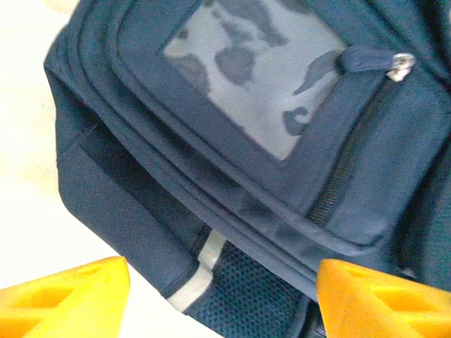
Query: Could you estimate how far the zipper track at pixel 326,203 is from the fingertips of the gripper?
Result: The fingertips are 71 millimeters from the zipper track at pixel 326,203.
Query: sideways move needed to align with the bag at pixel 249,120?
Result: I'd say 13 millimeters right.
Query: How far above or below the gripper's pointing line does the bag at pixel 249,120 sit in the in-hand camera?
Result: 33 millimeters up.
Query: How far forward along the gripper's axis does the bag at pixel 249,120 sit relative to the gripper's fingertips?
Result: 69 millimeters forward.
